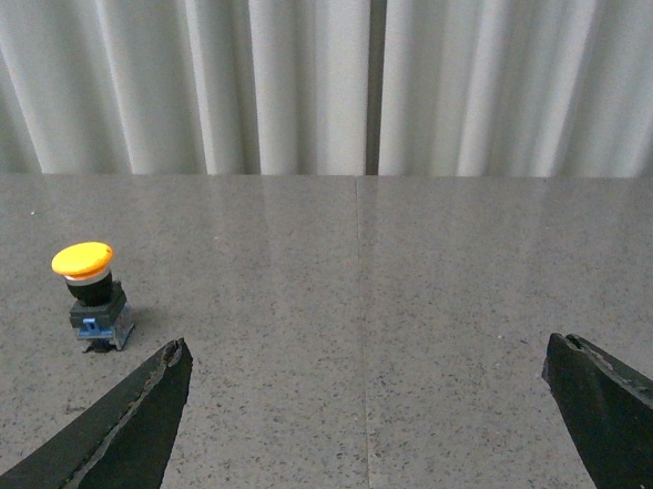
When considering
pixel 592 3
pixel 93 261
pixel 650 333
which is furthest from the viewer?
pixel 592 3

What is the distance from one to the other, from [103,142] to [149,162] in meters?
0.092

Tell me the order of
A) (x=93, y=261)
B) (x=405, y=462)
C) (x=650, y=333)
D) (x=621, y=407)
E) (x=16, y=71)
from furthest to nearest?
(x=16, y=71) > (x=650, y=333) > (x=93, y=261) > (x=405, y=462) > (x=621, y=407)

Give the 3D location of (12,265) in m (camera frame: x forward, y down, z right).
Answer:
(0.430, 0.021, -0.312)

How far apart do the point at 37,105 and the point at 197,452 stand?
591 mm

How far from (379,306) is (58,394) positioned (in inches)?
9.70

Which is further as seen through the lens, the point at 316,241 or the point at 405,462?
the point at 316,241

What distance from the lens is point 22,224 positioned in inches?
20.08

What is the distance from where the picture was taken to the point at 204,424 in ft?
0.890

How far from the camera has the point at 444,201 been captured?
0.573 meters

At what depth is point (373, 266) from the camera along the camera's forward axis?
0.432 m

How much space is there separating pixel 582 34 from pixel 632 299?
36.9 cm

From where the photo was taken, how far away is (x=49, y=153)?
655mm

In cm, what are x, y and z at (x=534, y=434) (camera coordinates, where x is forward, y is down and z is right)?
(26.7, 11.6, 12.7)

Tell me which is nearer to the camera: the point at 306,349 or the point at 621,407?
the point at 621,407

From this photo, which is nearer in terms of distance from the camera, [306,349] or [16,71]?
[306,349]

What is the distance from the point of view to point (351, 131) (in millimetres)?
647

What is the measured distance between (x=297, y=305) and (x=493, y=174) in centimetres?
45.0

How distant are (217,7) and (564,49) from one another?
461 millimetres

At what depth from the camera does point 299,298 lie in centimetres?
38.5

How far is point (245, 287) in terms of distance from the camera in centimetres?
39.9

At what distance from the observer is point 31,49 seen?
0.588 metres

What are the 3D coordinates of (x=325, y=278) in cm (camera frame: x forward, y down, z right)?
(41.4, 3.2, -0.1)
